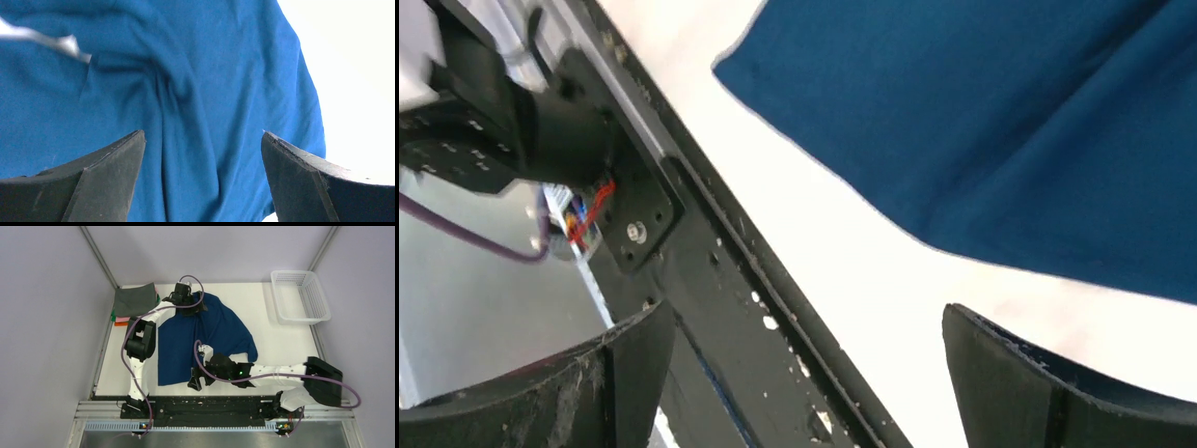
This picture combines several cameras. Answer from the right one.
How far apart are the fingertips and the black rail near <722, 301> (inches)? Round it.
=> 6
